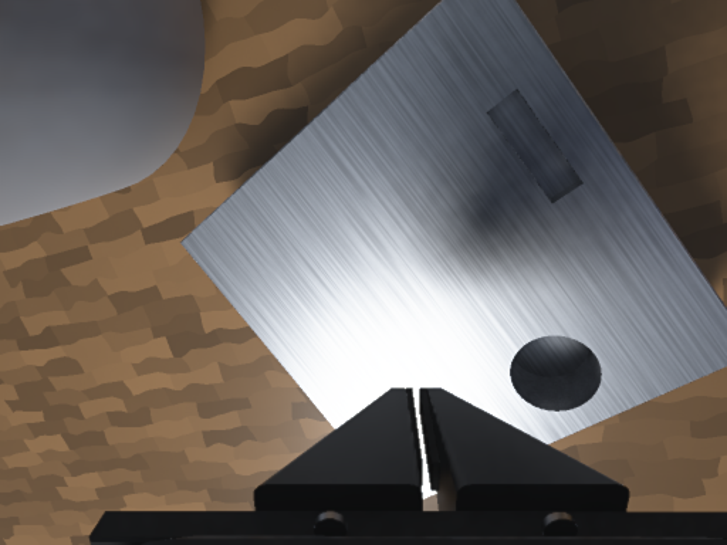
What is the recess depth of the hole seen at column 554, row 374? 20mm
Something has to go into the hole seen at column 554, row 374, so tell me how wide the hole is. 26mm
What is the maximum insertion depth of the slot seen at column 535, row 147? 7mm
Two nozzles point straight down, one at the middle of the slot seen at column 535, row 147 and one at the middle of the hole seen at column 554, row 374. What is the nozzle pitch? 68mm
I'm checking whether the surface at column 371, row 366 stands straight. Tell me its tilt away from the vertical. 90°
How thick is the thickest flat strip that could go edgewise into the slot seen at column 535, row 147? 9mm
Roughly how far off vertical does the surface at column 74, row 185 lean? 2°
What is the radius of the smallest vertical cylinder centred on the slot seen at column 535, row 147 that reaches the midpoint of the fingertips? 64mm
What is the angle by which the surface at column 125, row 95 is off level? 89°
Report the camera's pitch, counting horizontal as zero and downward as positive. 66°
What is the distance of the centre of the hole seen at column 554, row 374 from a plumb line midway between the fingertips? 38mm
